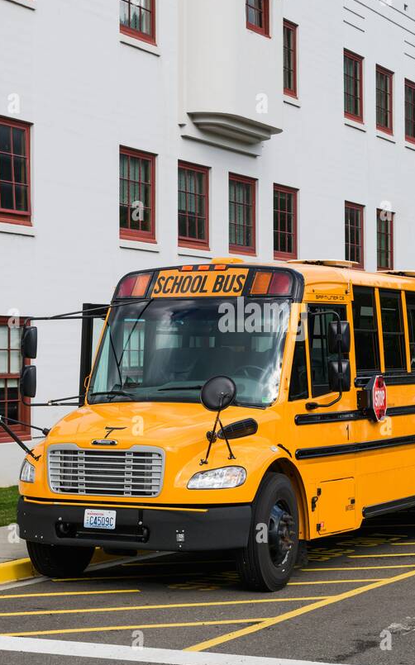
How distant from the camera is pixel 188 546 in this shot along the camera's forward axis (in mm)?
10023

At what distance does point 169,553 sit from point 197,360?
2704 millimetres

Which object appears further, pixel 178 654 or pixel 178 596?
pixel 178 596

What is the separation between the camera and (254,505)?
10241 mm

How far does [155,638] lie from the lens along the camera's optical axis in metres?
8.67

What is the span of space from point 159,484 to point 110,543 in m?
0.66

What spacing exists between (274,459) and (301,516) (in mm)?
856

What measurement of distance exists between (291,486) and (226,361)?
1.28 meters

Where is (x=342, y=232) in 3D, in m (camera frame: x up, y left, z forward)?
(2.34, -3.17, 29.57)

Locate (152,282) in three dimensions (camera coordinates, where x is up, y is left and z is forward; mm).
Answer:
(470, 520, 12038)

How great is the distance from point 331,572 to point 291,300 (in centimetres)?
256

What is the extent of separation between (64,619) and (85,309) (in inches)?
146

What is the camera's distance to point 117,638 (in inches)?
342

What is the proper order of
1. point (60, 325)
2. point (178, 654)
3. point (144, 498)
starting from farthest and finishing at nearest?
point (60, 325), point (144, 498), point (178, 654)

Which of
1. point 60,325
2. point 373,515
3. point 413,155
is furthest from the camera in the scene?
point 413,155

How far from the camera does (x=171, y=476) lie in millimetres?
10150

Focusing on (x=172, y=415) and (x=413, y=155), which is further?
(x=413, y=155)

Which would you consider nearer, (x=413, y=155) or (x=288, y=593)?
(x=288, y=593)

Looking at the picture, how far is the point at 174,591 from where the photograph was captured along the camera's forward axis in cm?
1062

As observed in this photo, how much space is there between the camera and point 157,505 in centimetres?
1018

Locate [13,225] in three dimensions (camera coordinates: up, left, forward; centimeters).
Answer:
(161, 292, 1924)

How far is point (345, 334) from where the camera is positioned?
11.5m

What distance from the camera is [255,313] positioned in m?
11.4
